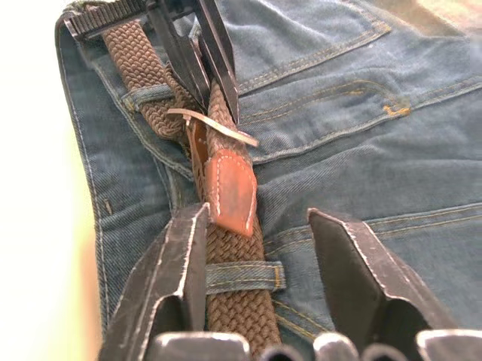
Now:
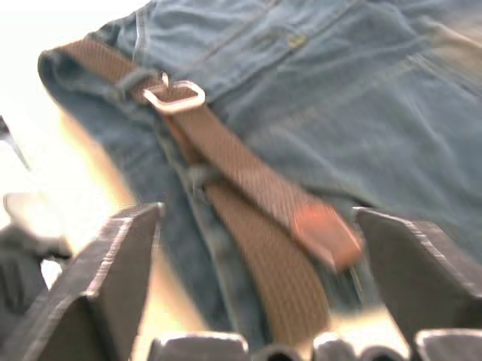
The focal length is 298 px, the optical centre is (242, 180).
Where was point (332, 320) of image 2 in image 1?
out of view
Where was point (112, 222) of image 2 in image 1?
on the gripper
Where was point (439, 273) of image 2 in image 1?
on the gripper
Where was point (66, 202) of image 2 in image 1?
out of view
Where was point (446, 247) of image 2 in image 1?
on the gripper
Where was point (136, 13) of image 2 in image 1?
out of view
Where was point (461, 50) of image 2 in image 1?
out of view
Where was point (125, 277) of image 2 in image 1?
on the gripper
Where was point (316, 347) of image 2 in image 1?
on the gripper
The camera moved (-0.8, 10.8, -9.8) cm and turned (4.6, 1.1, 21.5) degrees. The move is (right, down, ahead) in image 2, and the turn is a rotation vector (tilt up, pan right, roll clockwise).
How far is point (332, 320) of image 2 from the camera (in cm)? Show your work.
In image 1: out of view, so can't triangulate
Depth ≈ 14.7 cm
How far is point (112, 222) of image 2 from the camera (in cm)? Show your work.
In image 1: it moves with the camera, so can't triangulate
Depth ≈ 7.7 cm
